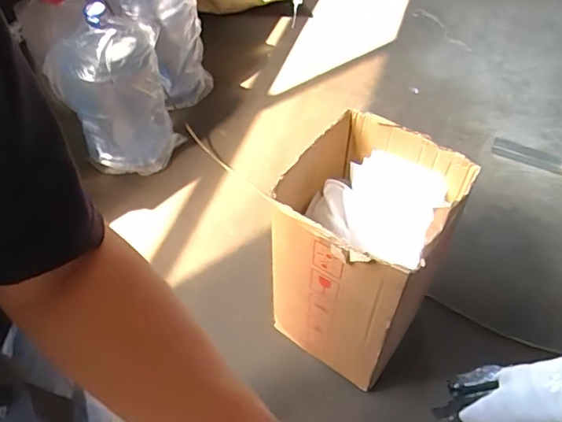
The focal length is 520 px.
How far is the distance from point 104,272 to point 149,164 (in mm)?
1393

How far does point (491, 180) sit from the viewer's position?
155.5 cm

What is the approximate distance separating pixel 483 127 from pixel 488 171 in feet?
0.58

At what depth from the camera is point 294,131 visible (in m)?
1.86

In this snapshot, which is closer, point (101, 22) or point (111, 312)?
point (111, 312)

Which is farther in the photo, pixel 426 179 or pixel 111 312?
pixel 426 179

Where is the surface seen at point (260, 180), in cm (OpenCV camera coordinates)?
(-6.6, -9.8, 167.5)

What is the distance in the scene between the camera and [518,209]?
1529 millimetres

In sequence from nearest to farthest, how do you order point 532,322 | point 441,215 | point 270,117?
point 441,215 → point 532,322 → point 270,117

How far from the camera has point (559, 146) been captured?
1673mm

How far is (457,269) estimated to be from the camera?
1.38m

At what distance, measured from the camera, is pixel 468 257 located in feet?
4.55

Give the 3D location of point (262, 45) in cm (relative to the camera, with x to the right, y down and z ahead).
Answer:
(-6.7, -61.5, 191.5)

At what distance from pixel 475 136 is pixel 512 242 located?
1.216 feet

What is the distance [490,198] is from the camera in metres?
1.52

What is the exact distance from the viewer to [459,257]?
1.39 metres

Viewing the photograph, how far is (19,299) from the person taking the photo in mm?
284

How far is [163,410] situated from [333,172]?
0.91 m

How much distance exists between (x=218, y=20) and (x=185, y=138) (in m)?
0.58

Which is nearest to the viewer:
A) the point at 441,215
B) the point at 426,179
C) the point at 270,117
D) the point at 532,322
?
the point at 441,215

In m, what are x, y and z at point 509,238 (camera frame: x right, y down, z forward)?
(0.645, 0.079, 1.453)

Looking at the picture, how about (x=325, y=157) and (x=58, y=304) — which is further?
(x=325, y=157)

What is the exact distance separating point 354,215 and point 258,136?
83.4 cm
